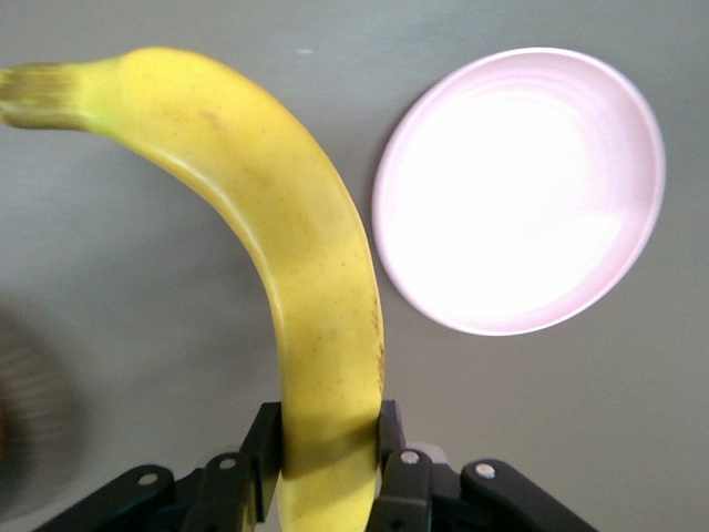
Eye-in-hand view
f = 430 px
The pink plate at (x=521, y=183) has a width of 20.6 cm.
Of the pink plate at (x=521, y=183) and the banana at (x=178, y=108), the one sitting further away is the pink plate.
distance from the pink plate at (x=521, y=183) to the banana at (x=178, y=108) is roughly 24.8 cm
